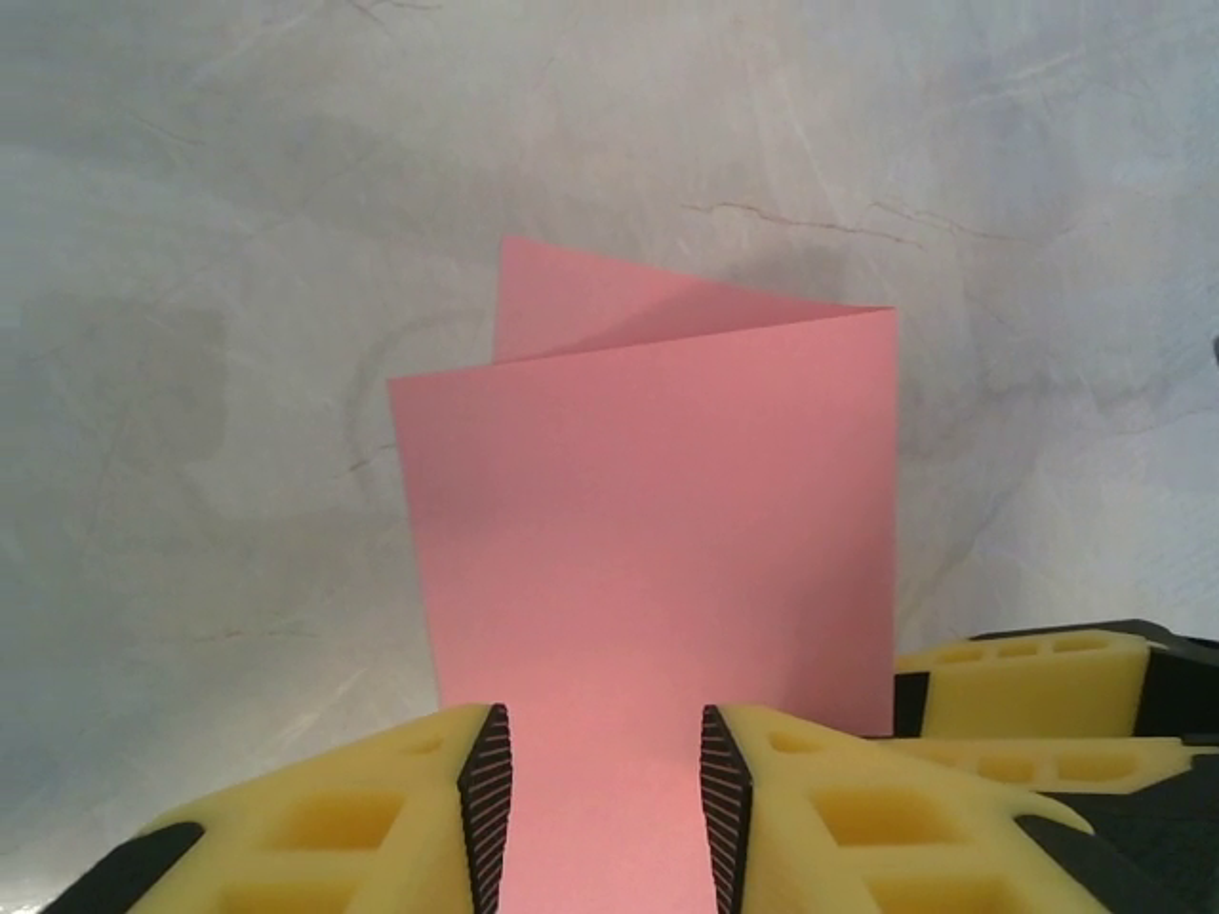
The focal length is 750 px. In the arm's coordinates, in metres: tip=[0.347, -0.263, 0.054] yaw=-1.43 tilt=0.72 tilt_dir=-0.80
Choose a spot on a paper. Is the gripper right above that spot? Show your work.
Paper: at (648, 515)
Going straight down, the gripper lands at: (479, 668)
Error right in the picture: about 0.031 m
Error up in the picture: about 0.023 m
Picture right, in the arm's axes = (cos(yaw), sin(yaw)) = (cos(-1.43), sin(-1.43)) = (0.140, -0.990)
Picture up, in the arm's axes = (-sin(yaw), cos(yaw)) = (0.990, 0.140)
Move = error right * picture right + error up * picture up = 0.031 * (0.140, -0.990) + 0.023 * (0.990, 0.140) = (0.027, -0.027) m
Target = tip + move = (0.347, -0.263) + (0.027, -0.027) = (0.374, -0.290) m
Length of the move = sqrt(0.027^2 + (-0.027)^2) = 0.038 m
Lined up (within 0.02 m)? 0.038 >= 0.02, so no
